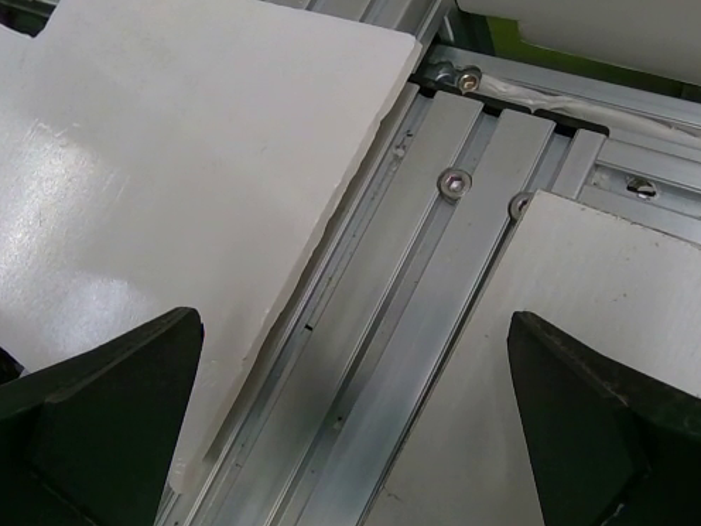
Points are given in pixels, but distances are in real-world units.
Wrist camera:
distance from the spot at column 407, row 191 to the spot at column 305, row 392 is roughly 8.7 centimeters
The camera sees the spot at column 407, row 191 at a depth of 21.9 centimeters.
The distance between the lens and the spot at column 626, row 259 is 16.5 centimeters.
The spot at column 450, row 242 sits 20.6 centimeters from the camera.
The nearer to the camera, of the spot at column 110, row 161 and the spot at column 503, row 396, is the spot at column 503, row 396.
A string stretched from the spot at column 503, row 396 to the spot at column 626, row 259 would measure 5.6 centimeters.
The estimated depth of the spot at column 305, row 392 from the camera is 21.0 centimeters.
